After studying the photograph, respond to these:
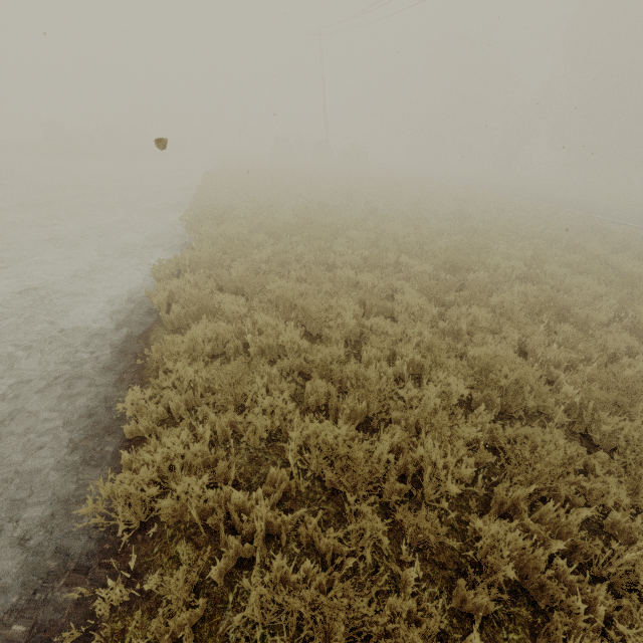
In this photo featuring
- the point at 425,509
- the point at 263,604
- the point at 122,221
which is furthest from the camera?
the point at 122,221

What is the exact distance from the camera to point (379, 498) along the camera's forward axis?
294cm

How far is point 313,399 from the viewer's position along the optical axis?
13.0 ft

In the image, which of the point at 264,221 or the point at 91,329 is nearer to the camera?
the point at 91,329

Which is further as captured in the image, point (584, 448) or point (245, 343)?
point (245, 343)

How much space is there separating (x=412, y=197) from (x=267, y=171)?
39.7ft

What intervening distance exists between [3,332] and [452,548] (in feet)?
23.1

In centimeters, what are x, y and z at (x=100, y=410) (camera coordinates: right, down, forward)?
(-268, 108, 391)

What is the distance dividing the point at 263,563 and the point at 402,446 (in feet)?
5.61

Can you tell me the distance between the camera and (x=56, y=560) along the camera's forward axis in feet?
8.43

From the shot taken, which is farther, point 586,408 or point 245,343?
point 245,343

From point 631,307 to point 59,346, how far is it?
393 inches

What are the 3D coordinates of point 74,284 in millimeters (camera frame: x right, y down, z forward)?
(-5352, -796, 6977)

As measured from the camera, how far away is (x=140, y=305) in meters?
6.25

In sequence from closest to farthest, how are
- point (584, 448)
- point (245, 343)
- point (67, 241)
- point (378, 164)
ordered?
point (584, 448)
point (245, 343)
point (67, 241)
point (378, 164)

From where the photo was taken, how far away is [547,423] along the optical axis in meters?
3.76

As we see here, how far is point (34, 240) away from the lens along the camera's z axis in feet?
30.8

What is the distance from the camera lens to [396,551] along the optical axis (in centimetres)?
273

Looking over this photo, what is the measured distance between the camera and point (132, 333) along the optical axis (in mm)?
5363

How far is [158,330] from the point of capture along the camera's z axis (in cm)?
543
